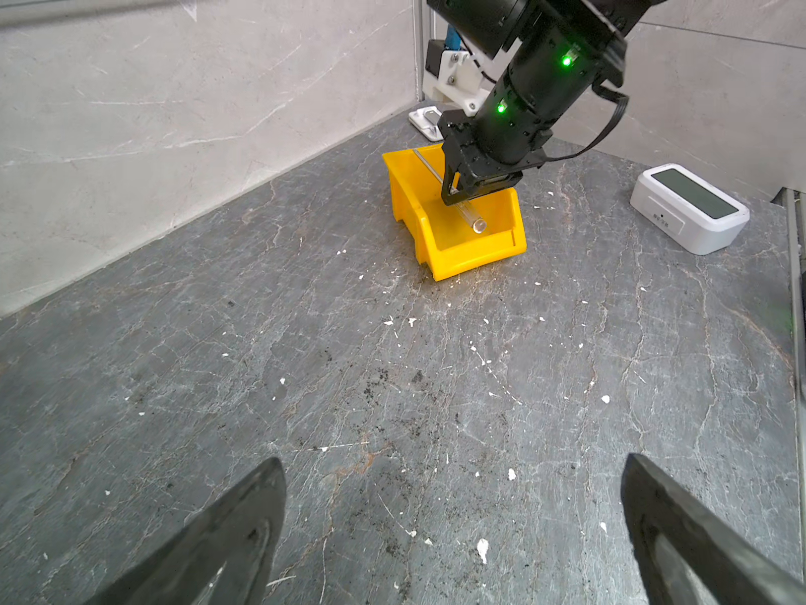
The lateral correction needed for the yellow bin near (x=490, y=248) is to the right.
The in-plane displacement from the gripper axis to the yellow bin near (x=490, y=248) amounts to 4.4 centimetres right and 4.9 centimetres down.
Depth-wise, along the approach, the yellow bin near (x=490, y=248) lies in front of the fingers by 32.1 centimetres.
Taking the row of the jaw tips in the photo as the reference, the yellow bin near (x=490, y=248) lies above it.
